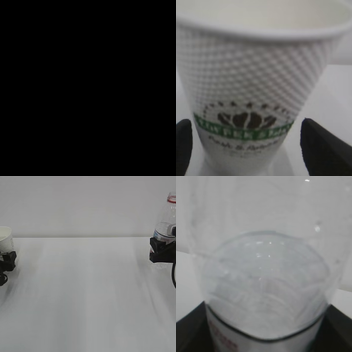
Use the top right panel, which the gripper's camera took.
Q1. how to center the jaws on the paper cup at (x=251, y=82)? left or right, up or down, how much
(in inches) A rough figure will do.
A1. 0 inches right / 2 inches up

